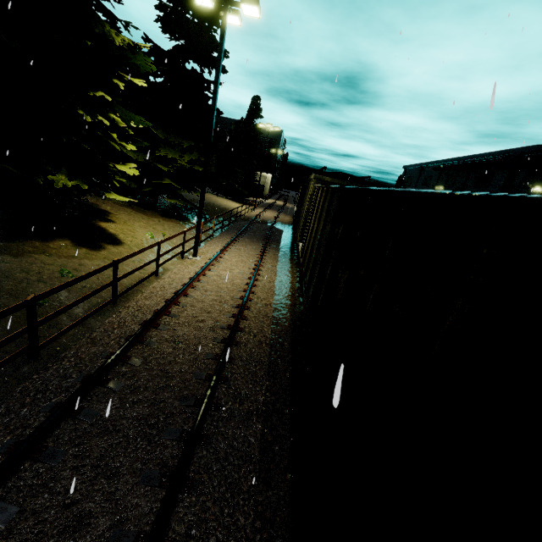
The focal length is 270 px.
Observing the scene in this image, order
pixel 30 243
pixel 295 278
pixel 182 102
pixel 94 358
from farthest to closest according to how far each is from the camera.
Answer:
1. pixel 182 102
2. pixel 295 278
3. pixel 30 243
4. pixel 94 358

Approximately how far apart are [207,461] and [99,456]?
1517mm

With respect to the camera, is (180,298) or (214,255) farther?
(214,255)

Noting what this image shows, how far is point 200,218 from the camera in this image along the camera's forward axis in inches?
483

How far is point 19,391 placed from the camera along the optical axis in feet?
15.3

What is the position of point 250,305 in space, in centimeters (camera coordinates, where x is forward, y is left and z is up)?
(928, 71, -117)

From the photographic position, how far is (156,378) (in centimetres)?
543

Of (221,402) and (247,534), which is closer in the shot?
(247,534)

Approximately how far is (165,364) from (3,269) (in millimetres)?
5040

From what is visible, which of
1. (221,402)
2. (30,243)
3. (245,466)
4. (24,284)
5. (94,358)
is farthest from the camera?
(30,243)

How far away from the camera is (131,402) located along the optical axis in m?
4.79

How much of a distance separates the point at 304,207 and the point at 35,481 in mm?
13812

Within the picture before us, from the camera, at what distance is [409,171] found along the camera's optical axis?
248 feet

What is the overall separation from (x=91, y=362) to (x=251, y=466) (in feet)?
12.2

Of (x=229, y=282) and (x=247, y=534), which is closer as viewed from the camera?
(x=247, y=534)

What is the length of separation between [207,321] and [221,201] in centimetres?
2741

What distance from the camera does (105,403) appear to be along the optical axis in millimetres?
4660

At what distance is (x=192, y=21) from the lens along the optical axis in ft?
50.6

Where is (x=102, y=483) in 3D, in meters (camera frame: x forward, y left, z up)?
(3.57, 2.22, -2.79)

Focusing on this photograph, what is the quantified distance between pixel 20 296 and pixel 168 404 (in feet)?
14.9

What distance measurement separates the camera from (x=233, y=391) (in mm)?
5508

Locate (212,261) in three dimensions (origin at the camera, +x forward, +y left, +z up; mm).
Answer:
(12445, 2703, 447)

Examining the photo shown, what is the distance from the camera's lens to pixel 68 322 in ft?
21.1
